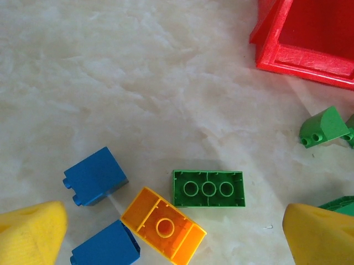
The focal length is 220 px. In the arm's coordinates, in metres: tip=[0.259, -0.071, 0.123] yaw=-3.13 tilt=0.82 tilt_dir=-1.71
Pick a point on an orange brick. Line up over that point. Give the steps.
Orange brick: pixel (164, 231)
Going straight down, the gripper lands at: (158, 213)
Gap right in the picture ≈ 0.004 m
Gap up in the picture ≈ -0.012 m
Picture right, in the arm's axes = (cos(yaw), sin(yaw)) = (cos(-3.13), sin(-3.13)) = (-1.000, -0.012)
Picture up, in the arm's axes = (-sin(yaw), cos(yaw)) = (0.012, -1.000)
Move = gap right × picture right + gap up × picture up = 0.004 × (-1.000, -0.012) + (-0.012) × (0.012, -1.000) = (-0.004, 0.012) m
New position = tip + move = (0.259, -0.071) + (-0.004, 0.012) = (0.255, -0.059) m
Distance to move = √((-0.004)² + 0.012²) = 0.013 m
Already lined up (within 0.02 m)? 0.013 < 0.02, so yes
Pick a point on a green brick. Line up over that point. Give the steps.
Green brick: pixel (207, 188)
Going straight down, the gripper lands at: (158, 213)
Gap right in the picture ≈ 0.045 m
Gap up in the picture ≈ 0.021 m
Picture right, in the arm's axes = (cos(yaw), sin(yaw)) = (cos(-3.13), sin(-3.13)) = (-1.000, -0.012)
Picture up, in the arm's axes = (-sin(yaw), cos(yaw)) = (0.012, -1.000)
Move = gap right × picture right + gap up × picture up = 0.045 × (-1.000, -0.012) + 0.021 × (0.012, -1.000) = (-0.045, -0.022) m
New position = tip + move = (0.259, -0.071) + (-0.045, -0.022) = (0.214, -0.093) m
Distance to move = √((-0.045)² + (-0.022)²) = 0.050 m
Already lined up (within 0.02 m)? 0.050 ≥ 0.02, so no
